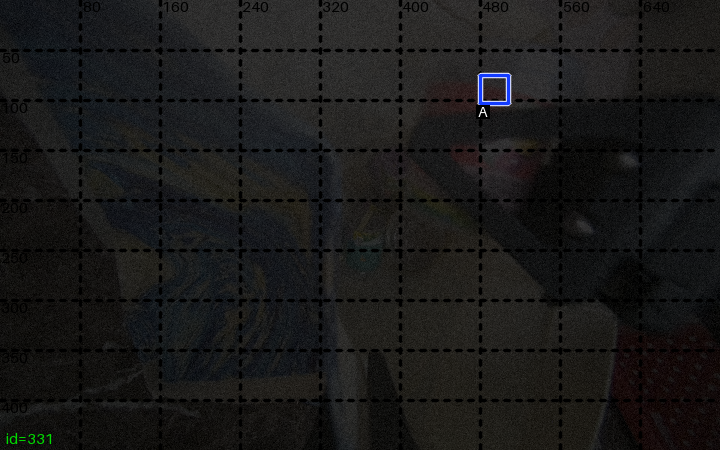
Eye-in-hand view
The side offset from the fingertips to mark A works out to 1.9 inches right.
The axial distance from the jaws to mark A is 1.5 inches.
